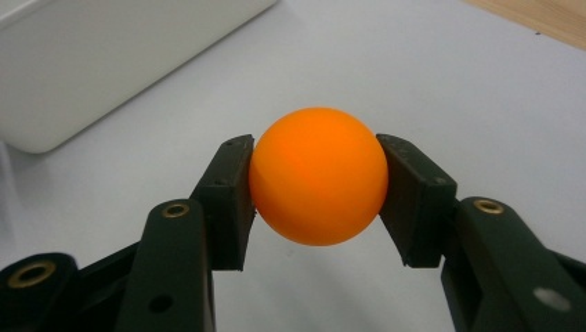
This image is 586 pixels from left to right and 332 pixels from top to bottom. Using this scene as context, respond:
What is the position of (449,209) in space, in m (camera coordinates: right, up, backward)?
(0.037, -0.010, -0.071)

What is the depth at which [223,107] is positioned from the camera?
0.796ft

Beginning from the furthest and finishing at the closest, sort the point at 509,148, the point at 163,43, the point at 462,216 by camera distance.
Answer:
the point at 163,43 → the point at 509,148 → the point at 462,216

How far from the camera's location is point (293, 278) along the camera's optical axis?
0.563ft

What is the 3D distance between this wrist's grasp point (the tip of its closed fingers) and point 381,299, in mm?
89

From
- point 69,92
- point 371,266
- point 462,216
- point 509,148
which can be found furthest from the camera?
point 69,92

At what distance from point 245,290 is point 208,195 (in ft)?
0.395

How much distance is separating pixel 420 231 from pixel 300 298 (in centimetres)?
11.2

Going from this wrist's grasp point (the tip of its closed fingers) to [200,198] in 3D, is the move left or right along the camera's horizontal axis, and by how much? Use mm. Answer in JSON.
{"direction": "left", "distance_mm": 30}

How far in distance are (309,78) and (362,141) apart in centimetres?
17.7

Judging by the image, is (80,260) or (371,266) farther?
(80,260)

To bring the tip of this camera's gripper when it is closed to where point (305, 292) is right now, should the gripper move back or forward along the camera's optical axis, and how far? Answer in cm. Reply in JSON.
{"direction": "forward", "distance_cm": 5.5}

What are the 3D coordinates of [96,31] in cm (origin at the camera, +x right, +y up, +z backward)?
(-13.5, 9.3, -20.5)

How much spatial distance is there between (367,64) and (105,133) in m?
0.223

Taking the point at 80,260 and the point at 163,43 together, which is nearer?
the point at 80,260

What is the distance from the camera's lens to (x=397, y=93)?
22.4 centimetres

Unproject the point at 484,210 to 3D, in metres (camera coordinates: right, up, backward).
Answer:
(0.042, -0.010, -0.066)

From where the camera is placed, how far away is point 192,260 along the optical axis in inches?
2.11

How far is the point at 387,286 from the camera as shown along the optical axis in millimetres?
162

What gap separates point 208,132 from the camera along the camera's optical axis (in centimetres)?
23.2

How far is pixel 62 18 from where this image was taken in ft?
0.622

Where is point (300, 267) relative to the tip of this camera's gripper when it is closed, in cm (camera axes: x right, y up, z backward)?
(-0.4, -5.2, -6.1)

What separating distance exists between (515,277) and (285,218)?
48 mm

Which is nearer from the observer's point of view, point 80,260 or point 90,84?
point 80,260

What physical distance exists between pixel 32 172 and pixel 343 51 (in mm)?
273

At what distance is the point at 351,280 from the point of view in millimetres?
166

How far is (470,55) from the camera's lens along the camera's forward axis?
0.231 metres
